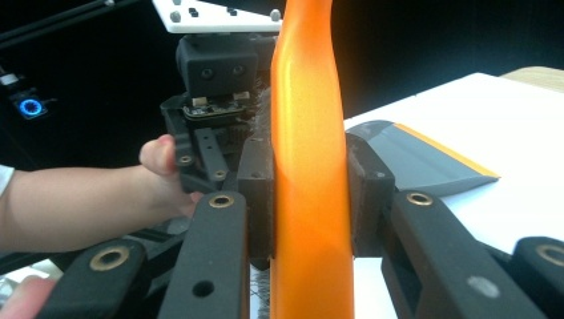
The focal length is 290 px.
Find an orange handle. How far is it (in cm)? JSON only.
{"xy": [311, 262], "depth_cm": 8.0}
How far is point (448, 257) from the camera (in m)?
0.054
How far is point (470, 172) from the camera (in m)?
0.313
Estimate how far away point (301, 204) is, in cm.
8.2
